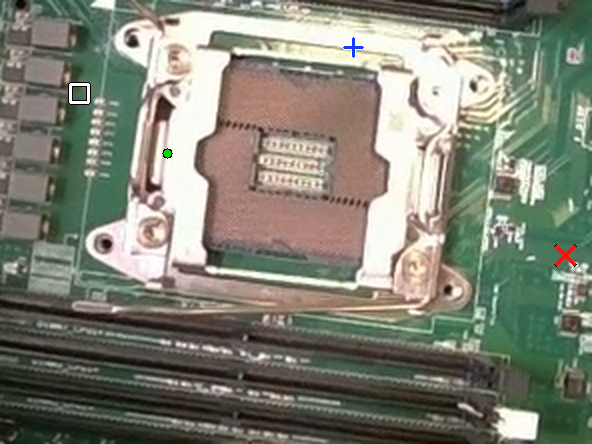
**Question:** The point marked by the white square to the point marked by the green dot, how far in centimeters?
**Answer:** approx 3.0 centimetres

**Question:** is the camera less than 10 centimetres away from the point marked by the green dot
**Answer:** No.

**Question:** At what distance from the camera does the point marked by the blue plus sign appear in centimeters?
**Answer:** 21.5 centimetres, roughly.

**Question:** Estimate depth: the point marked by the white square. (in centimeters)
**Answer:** Estimated at 20.8 centimetres.

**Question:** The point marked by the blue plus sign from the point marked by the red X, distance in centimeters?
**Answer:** Just about 8.0 centimetres.

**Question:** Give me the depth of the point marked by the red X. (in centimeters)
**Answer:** The depth is 22.3 centimetres.

